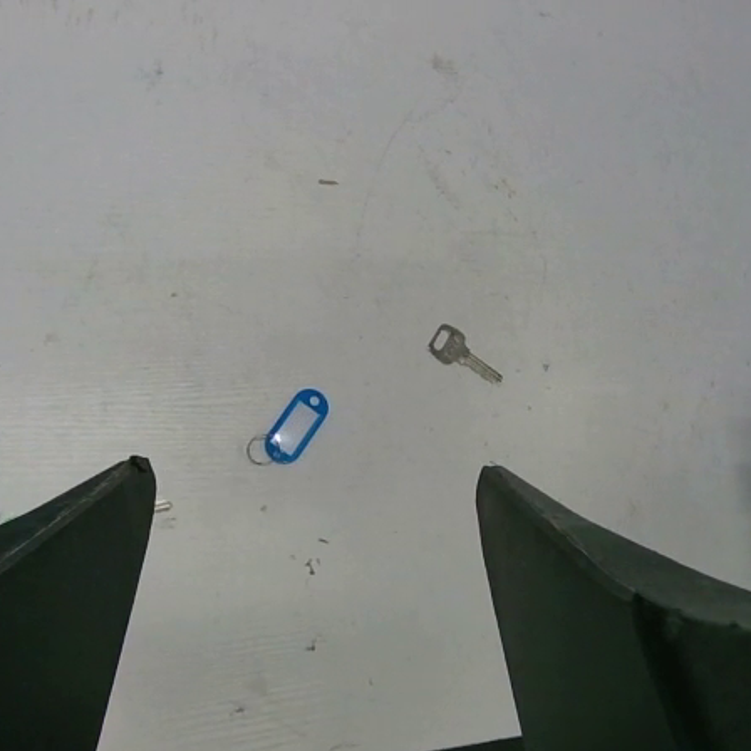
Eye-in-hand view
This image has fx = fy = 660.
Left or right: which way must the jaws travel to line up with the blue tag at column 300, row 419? left
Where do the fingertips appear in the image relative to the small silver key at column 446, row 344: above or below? below
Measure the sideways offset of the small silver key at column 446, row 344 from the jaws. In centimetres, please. 7.3 right
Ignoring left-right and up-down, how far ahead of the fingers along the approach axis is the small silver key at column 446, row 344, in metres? 0.212
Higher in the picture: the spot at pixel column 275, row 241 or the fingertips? the spot at pixel column 275, row 241
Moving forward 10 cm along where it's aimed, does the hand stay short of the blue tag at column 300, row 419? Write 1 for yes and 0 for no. 1
